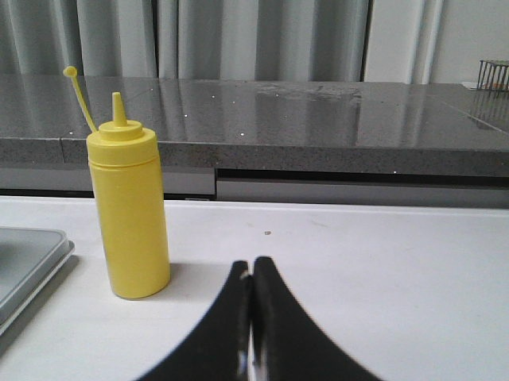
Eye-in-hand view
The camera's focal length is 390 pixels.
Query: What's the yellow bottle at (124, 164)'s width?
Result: 2.4 inches.
